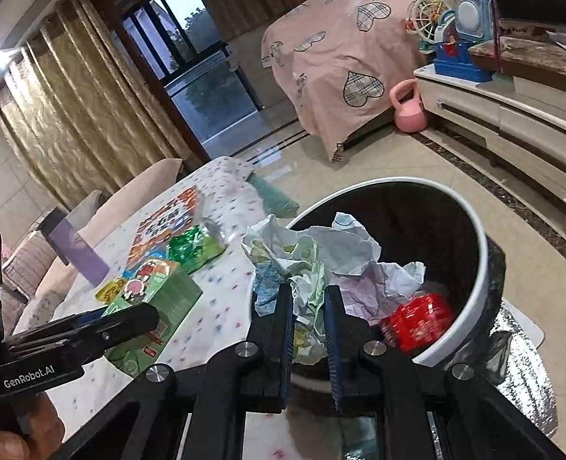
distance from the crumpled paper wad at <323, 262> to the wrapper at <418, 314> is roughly 129 mm
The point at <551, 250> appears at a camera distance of 534 mm.
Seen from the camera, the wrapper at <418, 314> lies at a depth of 220 mm.
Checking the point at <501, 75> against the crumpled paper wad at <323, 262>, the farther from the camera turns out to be the point at <501, 75>.
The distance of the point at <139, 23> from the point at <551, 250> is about 4486 mm.
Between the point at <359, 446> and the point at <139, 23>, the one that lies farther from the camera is the point at <139, 23>.
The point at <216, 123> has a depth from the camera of 3720 mm.
